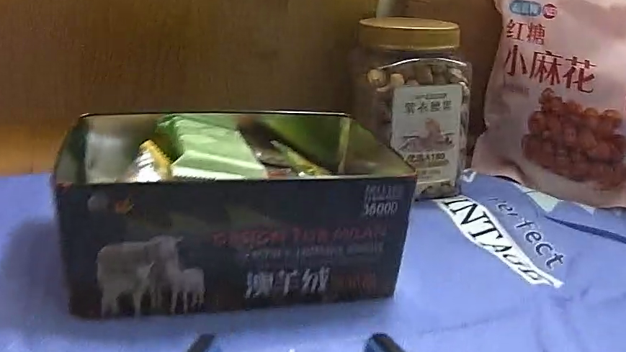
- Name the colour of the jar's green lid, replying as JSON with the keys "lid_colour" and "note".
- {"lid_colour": "gold", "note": "The jar's lid is gold, not green."}
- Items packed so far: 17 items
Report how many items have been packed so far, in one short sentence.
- So far, 17 items have been packed.
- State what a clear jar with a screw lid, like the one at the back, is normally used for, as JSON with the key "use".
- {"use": "storing dry foods such as nuts"}
- What does the dark tin box at (234, 257) measure across in cm?
- 19.2 cm
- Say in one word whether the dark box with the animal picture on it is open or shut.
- Open
